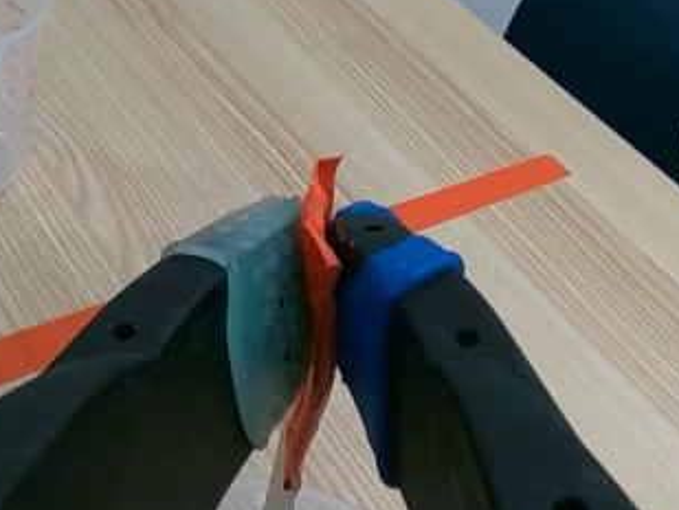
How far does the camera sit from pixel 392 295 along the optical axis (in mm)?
101

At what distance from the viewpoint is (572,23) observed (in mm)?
675

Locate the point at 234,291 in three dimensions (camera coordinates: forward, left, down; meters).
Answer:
(0.105, 0.012, 0.004)

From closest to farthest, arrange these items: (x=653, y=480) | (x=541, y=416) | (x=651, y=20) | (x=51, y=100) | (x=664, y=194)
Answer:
(x=541, y=416) → (x=653, y=480) → (x=51, y=100) → (x=664, y=194) → (x=651, y=20)

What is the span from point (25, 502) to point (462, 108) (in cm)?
43.9

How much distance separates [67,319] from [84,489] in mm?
262

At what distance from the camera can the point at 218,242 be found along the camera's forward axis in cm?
10.9

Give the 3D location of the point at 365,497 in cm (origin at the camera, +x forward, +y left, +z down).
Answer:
(30.4, -1.0, 8.4)

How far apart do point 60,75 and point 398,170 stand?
17.3 centimetres

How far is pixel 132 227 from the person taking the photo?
0.369 meters

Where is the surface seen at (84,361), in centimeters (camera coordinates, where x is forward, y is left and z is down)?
(8.5, 2.4, 1.0)

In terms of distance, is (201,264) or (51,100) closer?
(201,264)

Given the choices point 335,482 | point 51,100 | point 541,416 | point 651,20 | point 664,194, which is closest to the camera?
point 541,416

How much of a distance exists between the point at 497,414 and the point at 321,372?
0.052m

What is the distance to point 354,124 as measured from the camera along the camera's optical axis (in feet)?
1.486

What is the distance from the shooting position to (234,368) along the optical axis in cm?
10.7

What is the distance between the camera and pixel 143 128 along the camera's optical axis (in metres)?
0.414

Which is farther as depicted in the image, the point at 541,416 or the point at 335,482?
the point at 335,482

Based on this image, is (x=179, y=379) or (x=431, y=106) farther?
(x=431, y=106)

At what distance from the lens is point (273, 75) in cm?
46.8

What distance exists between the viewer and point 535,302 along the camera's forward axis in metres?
0.389

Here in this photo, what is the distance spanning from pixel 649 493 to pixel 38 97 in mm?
322

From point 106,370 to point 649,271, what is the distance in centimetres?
38.2
